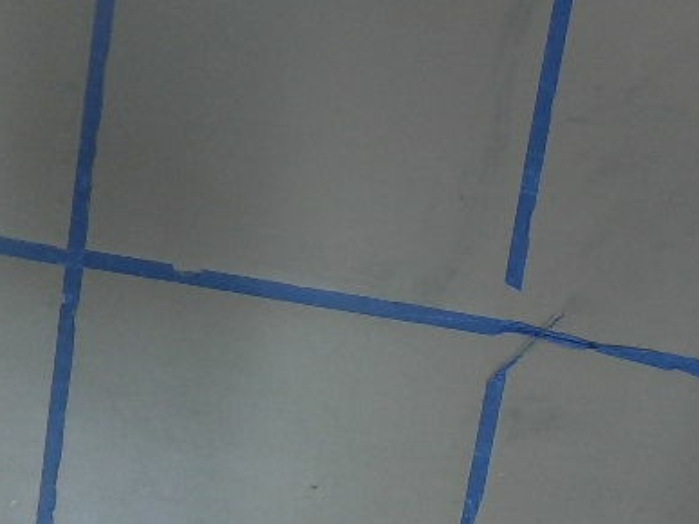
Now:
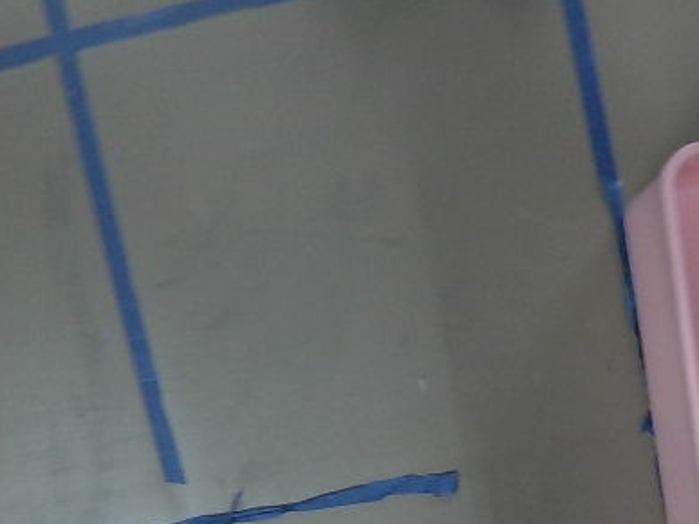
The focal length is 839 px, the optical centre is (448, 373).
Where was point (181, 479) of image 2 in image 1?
[517, 285]
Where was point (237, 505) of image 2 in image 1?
[553, 325]
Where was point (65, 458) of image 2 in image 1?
[434, 229]
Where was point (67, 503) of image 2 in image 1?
[419, 266]
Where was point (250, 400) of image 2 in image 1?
[602, 244]
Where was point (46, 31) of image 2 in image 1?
out of view
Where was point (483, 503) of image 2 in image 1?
out of view
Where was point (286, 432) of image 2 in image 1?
[618, 283]
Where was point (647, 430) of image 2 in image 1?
out of view
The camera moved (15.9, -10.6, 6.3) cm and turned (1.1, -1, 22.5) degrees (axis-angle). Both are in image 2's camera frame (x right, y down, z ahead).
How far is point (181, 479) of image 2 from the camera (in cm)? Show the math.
Match in image 1: (517, 285)
Lens distortion: small
Corrected for the turn = (517, 285) rotated by (-1.1, 1, -22.5) degrees = (495, 278)
Disparity in x = 495 - 181 = 314 px
Pixels from centre = 495 - 448 = 47 px
Depth = (focal length · move right - pixels from centre · move ahead) / disparity = (839 · 15.9 - 47 · 6.3) / 314 = (13340.1 - 296.1) / 314 = 13044 / 314 = 41.5 cm
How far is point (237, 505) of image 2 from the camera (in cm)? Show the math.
Match in image 1: (553, 325)
Lens distortion: small
Corrected for the turn = (553, 325) rotated by (-1.1, 1, -22.5) degrees = (544, 301)
Disparity in x = 544 - 237 = 307 px
Pixels from centre = 544 - 448 = 96 px
Depth = (focal length · move right - pixels from centre · move ahead) / disparity = (839 · 15.9 - 96 · 6.3) / 307 = (13340.1 - 604.8) / 307 = 12735.3 / 307 = 41.5 cm
